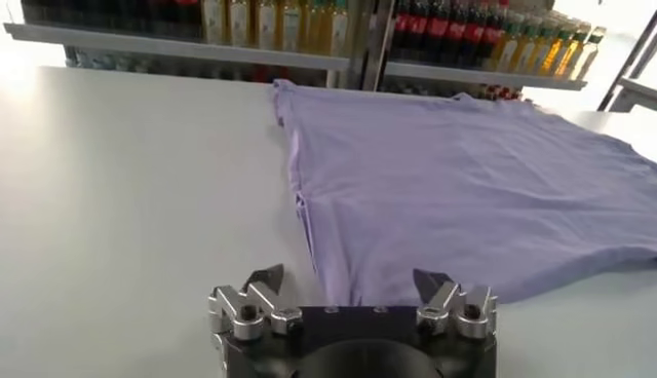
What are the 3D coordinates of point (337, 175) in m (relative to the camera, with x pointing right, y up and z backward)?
(0.009, 0.020, -0.351)

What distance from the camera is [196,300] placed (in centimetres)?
21.2

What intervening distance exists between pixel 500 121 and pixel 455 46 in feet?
2.262

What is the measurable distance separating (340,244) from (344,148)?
164 millimetres

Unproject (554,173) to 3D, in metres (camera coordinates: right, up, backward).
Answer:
(0.293, 0.028, -0.436)

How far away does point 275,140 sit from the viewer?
39.5 cm

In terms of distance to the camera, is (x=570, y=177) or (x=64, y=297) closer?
(x=64, y=297)

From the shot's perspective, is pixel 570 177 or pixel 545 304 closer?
pixel 545 304

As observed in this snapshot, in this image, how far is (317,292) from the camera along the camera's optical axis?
23.4 cm

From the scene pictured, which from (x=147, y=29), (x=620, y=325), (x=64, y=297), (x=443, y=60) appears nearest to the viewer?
(x=64, y=297)

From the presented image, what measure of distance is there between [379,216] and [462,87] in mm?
1338

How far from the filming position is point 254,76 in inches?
44.81

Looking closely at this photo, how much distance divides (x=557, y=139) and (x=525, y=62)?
849 millimetres

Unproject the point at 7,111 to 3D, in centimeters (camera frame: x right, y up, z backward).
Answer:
(-33.9, 8.8, -35.5)

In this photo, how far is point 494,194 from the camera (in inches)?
14.32

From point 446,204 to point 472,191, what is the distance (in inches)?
1.93

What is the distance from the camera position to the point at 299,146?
37.8 cm

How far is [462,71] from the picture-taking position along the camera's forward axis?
1146 millimetres

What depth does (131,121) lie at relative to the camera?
378 mm

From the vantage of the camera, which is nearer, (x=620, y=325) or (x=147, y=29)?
(x=620, y=325)

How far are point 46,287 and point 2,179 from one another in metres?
0.135

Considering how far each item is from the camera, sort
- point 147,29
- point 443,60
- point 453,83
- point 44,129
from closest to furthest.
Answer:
point 44,129
point 147,29
point 443,60
point 453,83

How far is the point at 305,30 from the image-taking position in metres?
1.000
